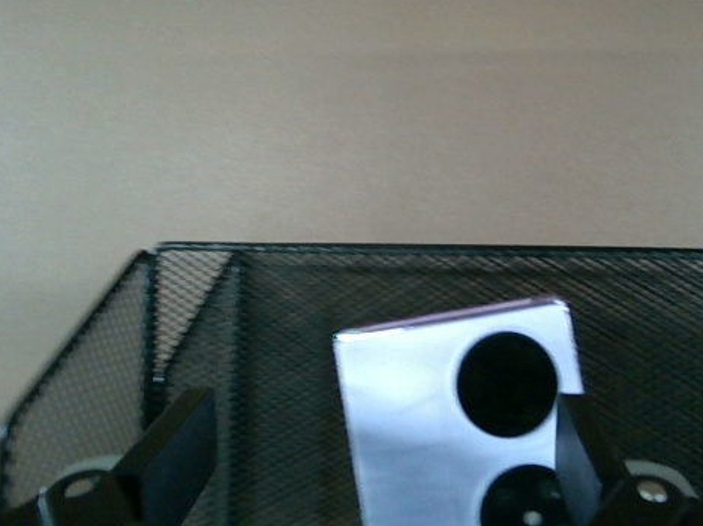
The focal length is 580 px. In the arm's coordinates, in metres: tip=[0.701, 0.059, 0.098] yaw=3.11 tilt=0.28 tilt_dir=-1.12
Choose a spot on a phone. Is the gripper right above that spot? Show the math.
Phone: at (450, 391)
Going straight down, the gripper lands at: (401, 394)
Offset right in the picture ≈ 0.015 m
Offset up in the picture ≈ 0.000 m
Picture right, in the arm's axes = (cos(yaw), sin(yaw)) = (cos(3.11), sin(3.11)) = (-1.000, 0.032)
Picture up, in the arm's axes = (-sin(yaw), cos(yaw)) = (-0.032, -1.000)
Move = offset right × picture right + offset up × picture up = 0.015 × (-1.000, 0.032) + 0.000 × (-0.032, -1.000) = (-0.015, 0.000) m
Target = tip + move = (0.701, 0.059) + (-0.015, 0.000) = (0.686, 0.059) m
Length of the move = √((-0.015)² + 0.000²) = 0.015 m
Lined up (within 0.02 m)? 0.015 < 0.02, so yes
